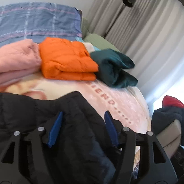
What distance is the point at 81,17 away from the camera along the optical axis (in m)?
0.838

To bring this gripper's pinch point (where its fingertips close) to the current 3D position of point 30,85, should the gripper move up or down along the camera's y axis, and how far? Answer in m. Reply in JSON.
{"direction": "up", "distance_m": 0.052}

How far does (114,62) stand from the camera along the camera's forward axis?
15.03 inches

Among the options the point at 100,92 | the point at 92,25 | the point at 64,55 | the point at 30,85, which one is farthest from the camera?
the point at 92,25

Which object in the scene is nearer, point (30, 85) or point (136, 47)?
point (30, 85)

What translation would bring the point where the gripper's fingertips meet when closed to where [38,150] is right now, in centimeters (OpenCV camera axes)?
(-2.6, 1.4, -8.5)

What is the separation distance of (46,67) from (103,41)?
0.901m

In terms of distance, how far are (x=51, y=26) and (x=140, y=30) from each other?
103.6cm

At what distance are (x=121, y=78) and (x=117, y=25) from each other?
938 mm

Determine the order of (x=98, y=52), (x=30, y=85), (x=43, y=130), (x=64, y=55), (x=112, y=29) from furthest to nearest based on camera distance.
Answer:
(x=112, y=29)
(x=98, y=52)
(x=64, y=55)
(x=30, y=85)
(x=43, y=130)

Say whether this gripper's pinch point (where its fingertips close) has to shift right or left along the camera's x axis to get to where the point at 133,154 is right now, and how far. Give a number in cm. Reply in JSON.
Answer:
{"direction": "right", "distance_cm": 4.7}

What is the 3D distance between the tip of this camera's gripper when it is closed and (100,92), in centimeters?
23.2

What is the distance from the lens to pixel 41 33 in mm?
604

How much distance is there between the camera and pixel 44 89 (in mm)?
254

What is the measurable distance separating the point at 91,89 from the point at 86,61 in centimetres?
11.2

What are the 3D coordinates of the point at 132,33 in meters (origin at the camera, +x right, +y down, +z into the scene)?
(0.525, -0.703, 0.811)

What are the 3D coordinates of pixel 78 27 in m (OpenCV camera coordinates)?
(-0.148, -0.822, 0.873)

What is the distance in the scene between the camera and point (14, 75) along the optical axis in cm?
21.1

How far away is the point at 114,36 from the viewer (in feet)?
3.182

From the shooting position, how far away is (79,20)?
0.851 m

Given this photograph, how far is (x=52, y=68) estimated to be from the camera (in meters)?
0.267

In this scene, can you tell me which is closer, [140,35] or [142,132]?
[142,132]

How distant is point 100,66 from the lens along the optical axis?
0.372 metres

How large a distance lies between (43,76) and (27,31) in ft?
2.263

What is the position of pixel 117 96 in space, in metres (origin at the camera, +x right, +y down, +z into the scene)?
(0.114, 0.020, 0.385)

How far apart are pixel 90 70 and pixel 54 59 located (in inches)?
5.90
